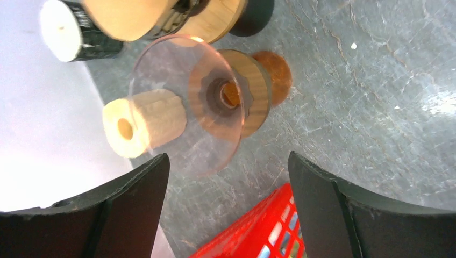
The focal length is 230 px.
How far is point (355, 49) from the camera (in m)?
0.303
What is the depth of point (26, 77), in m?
0.475
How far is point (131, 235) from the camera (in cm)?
9.0
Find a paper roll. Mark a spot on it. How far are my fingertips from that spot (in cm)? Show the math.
Where the fingertips would meet: at (228, 158), depth ~ 14.9 cm
Paper roll: at (144, 120), depth ~ 21.7 cm
Ahead = object depth - fingertip depth = 21.7 - 14.9 = 6.8 cm
Right of the fingertips ~ -8.0 cm
Down from the fingertips ~ -2.7 cm
Straight-line distance = sqrt(ahead**2 + right**2 + down**2) = sqrt(6.8**2 + (-8.0)**2 + (-2.7)**2) = 10.8 cm
